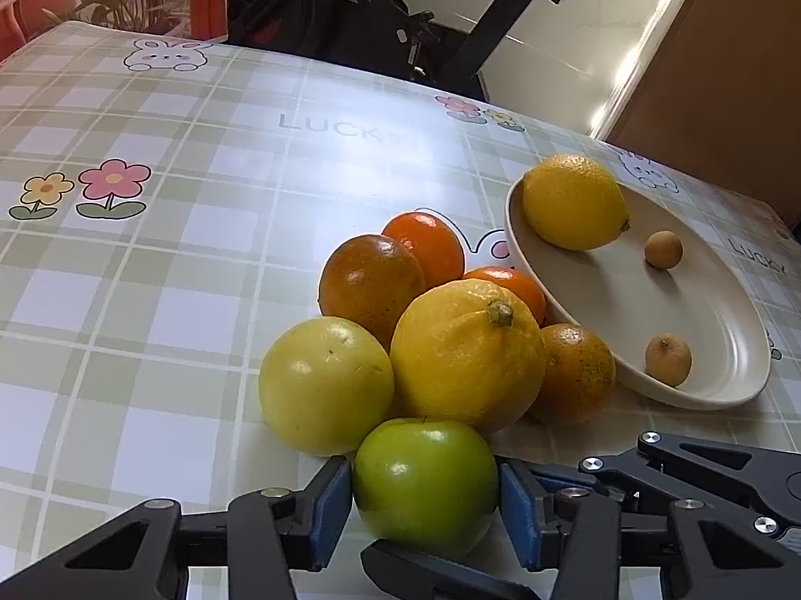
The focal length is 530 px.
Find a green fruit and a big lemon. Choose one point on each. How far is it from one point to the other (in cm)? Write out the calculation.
Green fruit: pixel (324, 375), depth: about 15.7 cm
Big lemon: pixel (466, 353), depth: about 16.1 cm
Gap in the image plane: about 4.3 cm
Depth gap = 16.1 - 15.7 = 0.4 cm
Straight-line distance = sqrt(gap in the image plane^2 + depth gap^2) = sqrt(4.3^2 + 0.4^2) = 4.3 cm
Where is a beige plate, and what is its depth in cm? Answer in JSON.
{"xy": [603, 290], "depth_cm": 29.8}
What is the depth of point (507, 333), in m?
0.161
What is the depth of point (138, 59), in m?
0.330
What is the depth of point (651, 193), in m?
0.437
